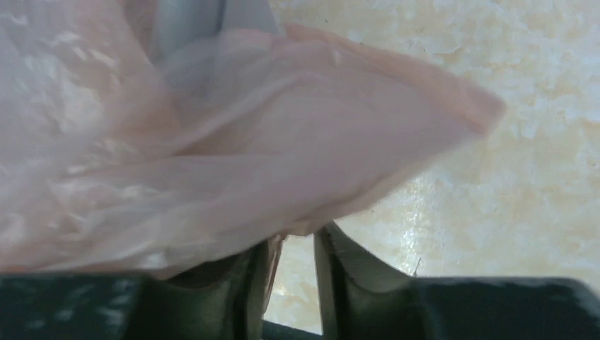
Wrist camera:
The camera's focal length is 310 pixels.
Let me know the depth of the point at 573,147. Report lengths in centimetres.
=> 28.0
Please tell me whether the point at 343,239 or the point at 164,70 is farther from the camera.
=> point at 164,70
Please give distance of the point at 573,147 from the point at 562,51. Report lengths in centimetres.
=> 9.0
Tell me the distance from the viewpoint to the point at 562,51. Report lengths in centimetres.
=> 27.9
